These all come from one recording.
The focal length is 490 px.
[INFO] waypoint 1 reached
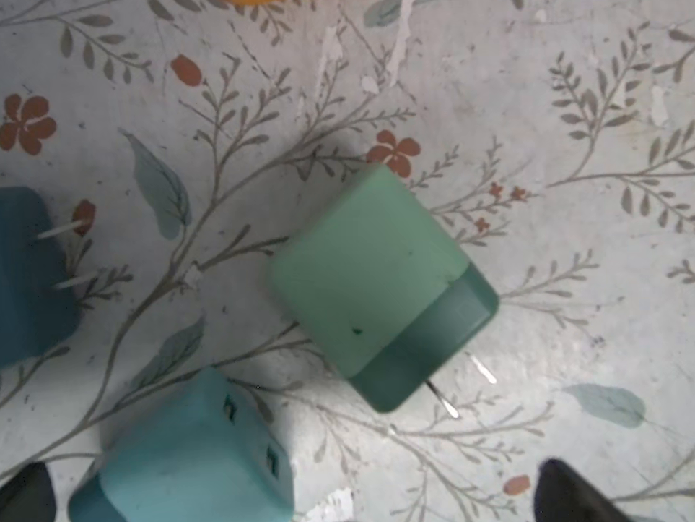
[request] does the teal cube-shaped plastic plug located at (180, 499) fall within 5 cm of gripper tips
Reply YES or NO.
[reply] YES
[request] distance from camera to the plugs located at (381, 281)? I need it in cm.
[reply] 11.6 cm.
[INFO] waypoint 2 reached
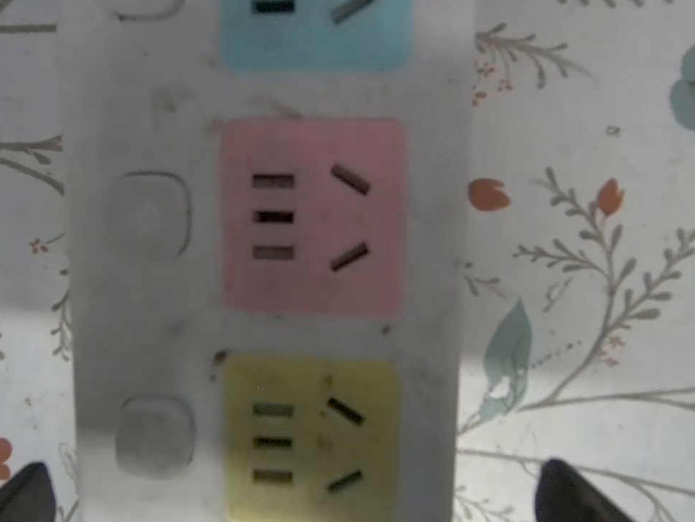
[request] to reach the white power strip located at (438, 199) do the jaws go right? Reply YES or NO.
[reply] YES
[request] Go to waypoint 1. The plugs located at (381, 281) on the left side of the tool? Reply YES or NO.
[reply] NO
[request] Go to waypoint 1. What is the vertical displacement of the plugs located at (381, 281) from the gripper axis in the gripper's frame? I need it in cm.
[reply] Should be 2.2 cm up.
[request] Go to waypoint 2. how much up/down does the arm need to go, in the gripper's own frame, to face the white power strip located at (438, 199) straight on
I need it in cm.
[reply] Offset is 5.1 cm up.
